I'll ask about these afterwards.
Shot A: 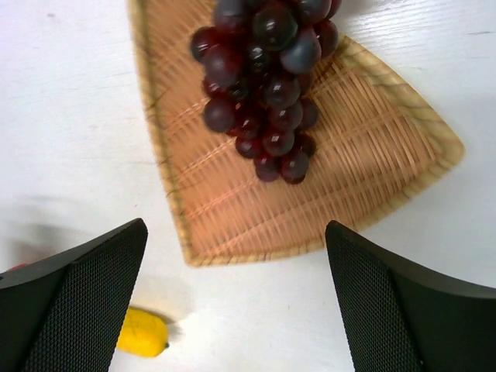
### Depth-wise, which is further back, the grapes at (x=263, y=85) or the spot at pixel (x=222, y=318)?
the spot at pixel (x=222, y=318)

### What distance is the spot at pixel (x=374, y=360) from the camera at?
9.3 centimeters

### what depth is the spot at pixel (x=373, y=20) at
19.8 centimeters

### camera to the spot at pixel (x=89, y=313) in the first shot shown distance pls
9.7 centimeters

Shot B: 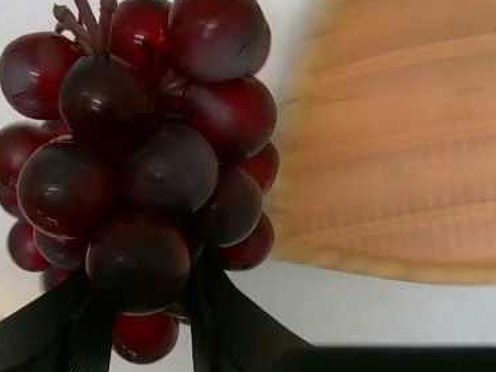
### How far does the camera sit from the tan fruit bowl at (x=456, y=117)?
25.9 centimeters

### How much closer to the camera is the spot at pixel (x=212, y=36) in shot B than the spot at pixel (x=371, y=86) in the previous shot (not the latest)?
7.6 centimeters

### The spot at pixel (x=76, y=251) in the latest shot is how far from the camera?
11.6 centimeters

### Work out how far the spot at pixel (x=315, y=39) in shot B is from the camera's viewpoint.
23.2 centimeters

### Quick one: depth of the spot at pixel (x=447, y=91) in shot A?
19.9 centimeters

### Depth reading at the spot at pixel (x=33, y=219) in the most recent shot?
10.7 centimeters

